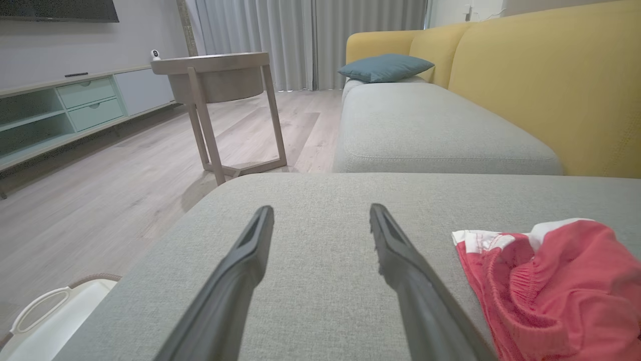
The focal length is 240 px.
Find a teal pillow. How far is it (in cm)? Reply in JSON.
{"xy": [388, 68], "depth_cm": 154.2}
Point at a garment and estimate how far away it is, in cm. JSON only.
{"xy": [555, 275], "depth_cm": 18.3}
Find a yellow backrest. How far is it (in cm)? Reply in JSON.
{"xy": [546, 66], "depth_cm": 67.8}
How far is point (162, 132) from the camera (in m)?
2.084
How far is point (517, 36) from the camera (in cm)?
82.7
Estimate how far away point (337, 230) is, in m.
0.307
